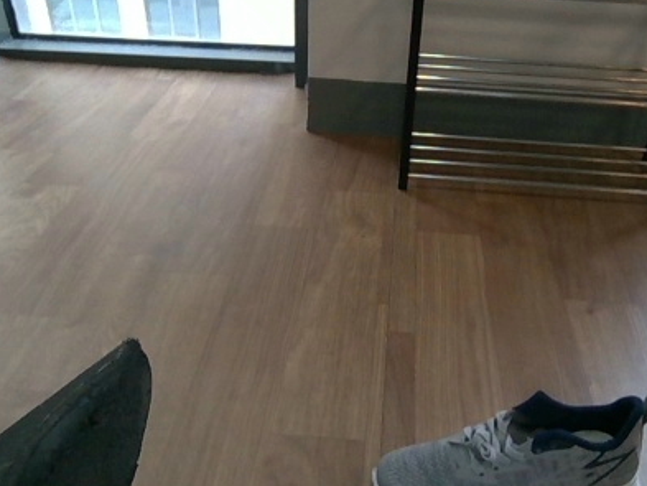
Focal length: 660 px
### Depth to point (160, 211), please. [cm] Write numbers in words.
One hundred ten centimetres.

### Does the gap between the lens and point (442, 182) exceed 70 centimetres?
Yes.

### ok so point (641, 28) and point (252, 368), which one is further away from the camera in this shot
Point (641, 28).

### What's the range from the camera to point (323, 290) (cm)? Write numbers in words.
Ninety-two centimetres.

